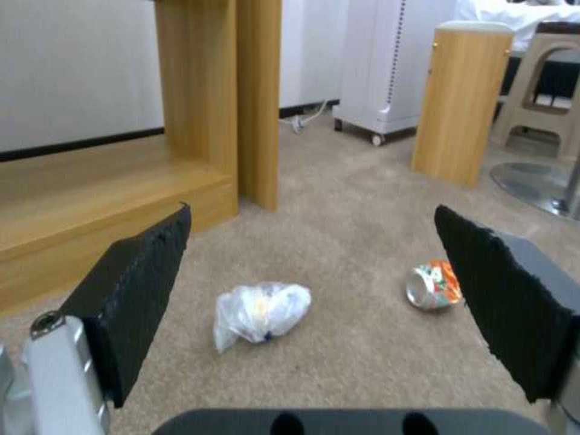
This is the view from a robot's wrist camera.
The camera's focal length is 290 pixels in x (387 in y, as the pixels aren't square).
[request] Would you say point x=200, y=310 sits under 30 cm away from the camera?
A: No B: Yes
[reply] A
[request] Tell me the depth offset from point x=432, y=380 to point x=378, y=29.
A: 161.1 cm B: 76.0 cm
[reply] B
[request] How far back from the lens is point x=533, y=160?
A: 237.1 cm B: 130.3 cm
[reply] B
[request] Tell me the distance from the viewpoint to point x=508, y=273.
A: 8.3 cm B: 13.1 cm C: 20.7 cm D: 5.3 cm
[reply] A
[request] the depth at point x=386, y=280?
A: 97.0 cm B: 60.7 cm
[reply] B
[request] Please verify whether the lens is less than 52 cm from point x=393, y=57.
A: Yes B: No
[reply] B
